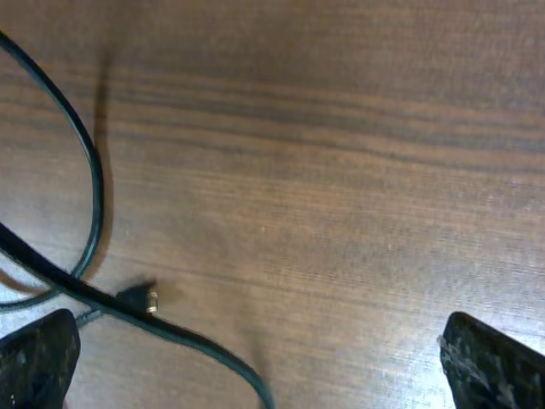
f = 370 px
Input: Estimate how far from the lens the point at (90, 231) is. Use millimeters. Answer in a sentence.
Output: The point at (90, 231) appears at a camera distance of 211 mm.
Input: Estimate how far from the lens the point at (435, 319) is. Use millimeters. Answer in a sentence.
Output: The point at (435, 319) appears at a camera distance of 180 mm.
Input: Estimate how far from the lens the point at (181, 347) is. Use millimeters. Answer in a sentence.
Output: The point at (181, 347) appears at a camera distance of 205 mm.
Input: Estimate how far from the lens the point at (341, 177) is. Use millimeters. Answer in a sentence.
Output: The point at (341, 177) appears at a camera distance of 183 mm.
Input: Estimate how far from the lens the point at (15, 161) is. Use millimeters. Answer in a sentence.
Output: The point at (15, 161) appears at a camera distance of 217 mm.
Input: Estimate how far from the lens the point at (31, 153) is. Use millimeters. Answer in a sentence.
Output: The point at (31, 153) appears at a camera distance of 215 mm.
